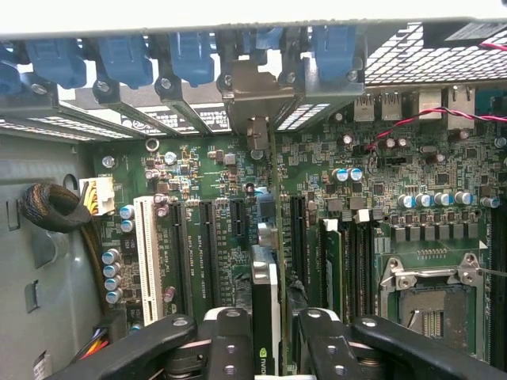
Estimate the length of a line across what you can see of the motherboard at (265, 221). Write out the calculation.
True size ≈ 26.5 cm
Edge pixels: (116, 208), (490, 241)
Size in pixels = √((490 − 116)² + (241 − 208)²) = 375 px
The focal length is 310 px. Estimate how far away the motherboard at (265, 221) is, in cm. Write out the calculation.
Depth = focal length × true size / size in pixels = 310 × 26.5 / 375 = 21.9 cm
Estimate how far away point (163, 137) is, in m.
0.209
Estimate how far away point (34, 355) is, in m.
0.155
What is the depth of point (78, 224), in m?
0.164
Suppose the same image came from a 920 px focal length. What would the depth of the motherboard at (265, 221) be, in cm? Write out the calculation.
Depth = focal length × true size / size in pixels = 920 × 26.5 / 375 = 65.0 cm
